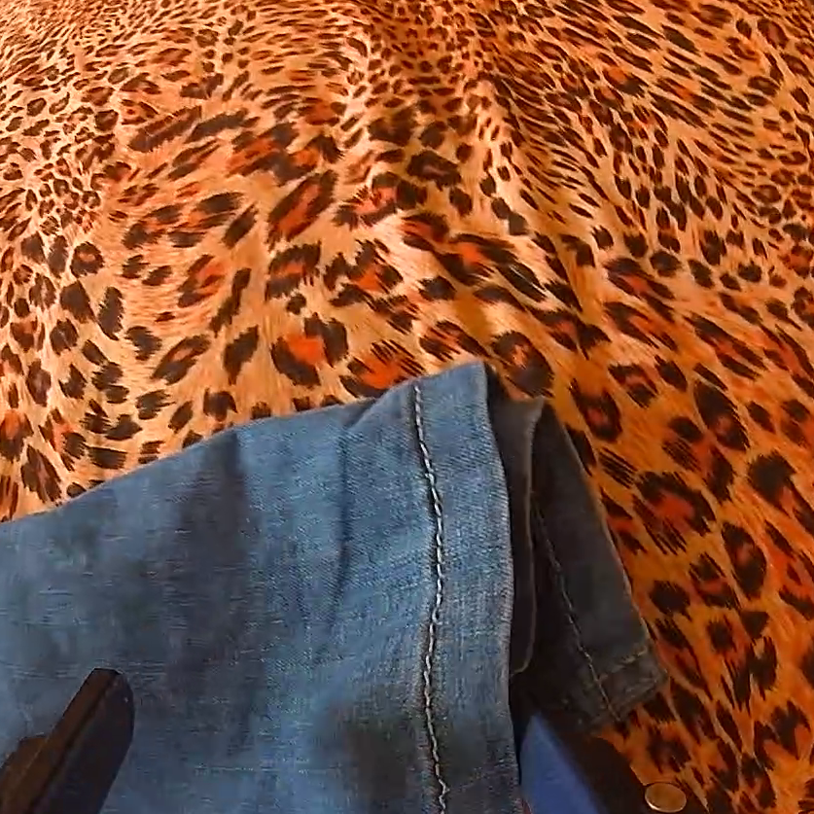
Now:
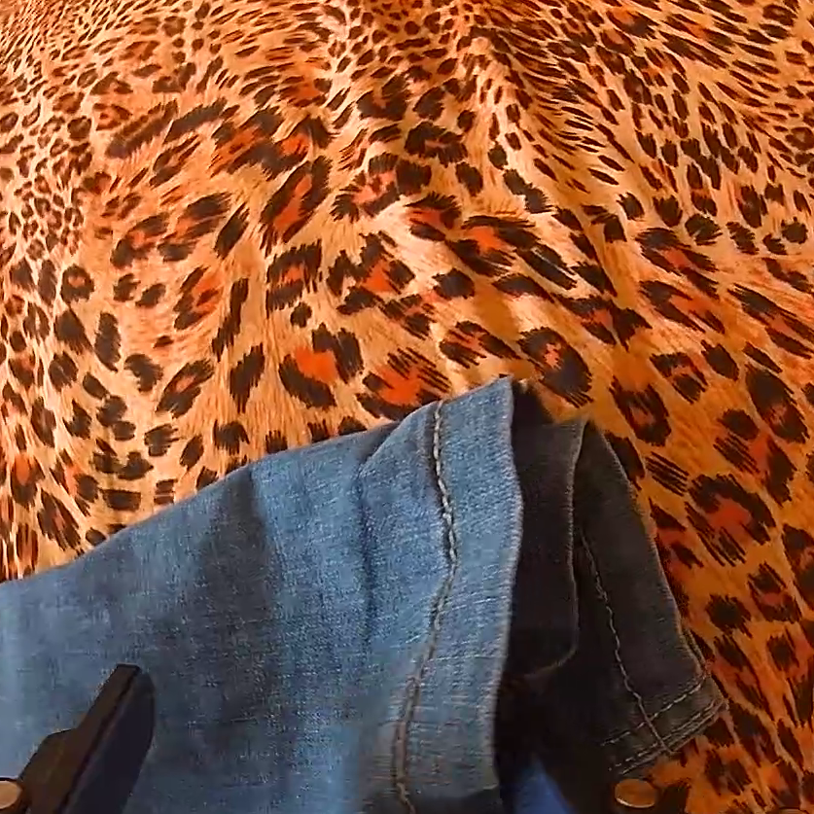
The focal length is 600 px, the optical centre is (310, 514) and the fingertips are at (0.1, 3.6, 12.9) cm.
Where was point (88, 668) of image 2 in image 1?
[60, 607]
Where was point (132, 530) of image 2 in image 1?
[114, 482]
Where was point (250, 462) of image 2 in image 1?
[236, 426]
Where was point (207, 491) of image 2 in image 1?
[192, 449]
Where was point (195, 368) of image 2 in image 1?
[193, 341]
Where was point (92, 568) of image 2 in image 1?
[71, 515]
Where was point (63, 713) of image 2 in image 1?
[31, 652]
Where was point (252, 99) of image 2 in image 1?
[272, 113]
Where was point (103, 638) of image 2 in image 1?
[78, 577]
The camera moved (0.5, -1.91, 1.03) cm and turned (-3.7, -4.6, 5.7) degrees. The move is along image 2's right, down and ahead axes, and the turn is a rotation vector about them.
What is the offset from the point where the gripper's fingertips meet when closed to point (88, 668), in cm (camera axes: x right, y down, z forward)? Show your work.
In image 1: (60, 607)
Lens distortion: large, but it has little effect on this depth
With the camera's turn undone = (60, 607) rotated by (3.7, 4.6, -5.7) degrees = (125, 587)
Shift in y = 587 − 668 = -81 px
Pixels from centre = 587 − 514 = 73 px
Depth = (focal length × move down − pixels from centre × move ahead) / shift = (600 × (-1.91) − 73 × 1.03) / (-81) = (-1146 − 75.19) / (-81) = -1221.19 / (-81) = 15.1 cm
Right of the camera ≈ -6.1 cm
Down from the camera ≈ 4.2 cm
Offset = (right, down, depth) − fingertips = (-6.1, 4.2, 15.1) − (0.1, 3.6, 12.9) = (-6.2, 0.6, 2.2) cm
Is that point where the fingertips would close? no
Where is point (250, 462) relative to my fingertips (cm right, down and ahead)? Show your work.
In image 1: (236, 426)
Lens distortion: small
With the camera's turn undone = (236, 426) rotated by (3.7, 4.6, -5.7) degrees = (274, 392)
Shift in y = 392 − 462 = -70 px
Pixels from centre = 392 − 514 = -122 px
Depth = (focal length × move down − pixels from centre × move ahead) / shift = (600 × (-1.91) − (-122) × 1.03) / (-70) = (-1146 − (-125.66)) / (-70) = -1020.34 / (-70) = 14.6 cm
Right of the camera = (x − centre x) × depth / focal length = (250 − 310) × 14.6 / 600 = -1.5 cm
Down from the camera = (y − centre y) × depth / focal length = (462 − 514) × 14.6 / 600 = -1.3 cm
Offset = (right, down, depth) − fingertips = (-1.5, -1.3, 14.6) − (0.1, 3.6, 12.9) = (-1.6, -4.9, 1.7) cm
Is that point where the fingertips would close? no
